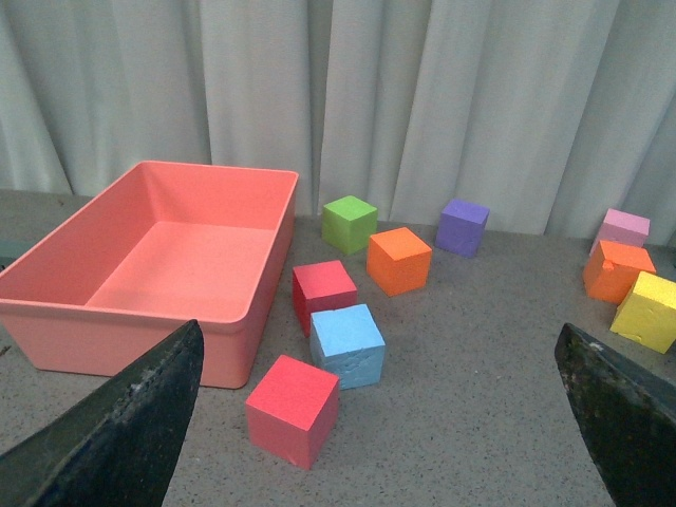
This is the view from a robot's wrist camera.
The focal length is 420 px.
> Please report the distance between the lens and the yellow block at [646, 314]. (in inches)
around 19.2 inches
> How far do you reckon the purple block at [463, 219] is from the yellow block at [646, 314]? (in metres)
around 0.253 metres
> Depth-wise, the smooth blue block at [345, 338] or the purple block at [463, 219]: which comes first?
the smooth blue block
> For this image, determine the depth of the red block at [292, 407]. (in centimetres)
around 33.7 centimetres
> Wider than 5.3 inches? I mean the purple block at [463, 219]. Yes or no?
no
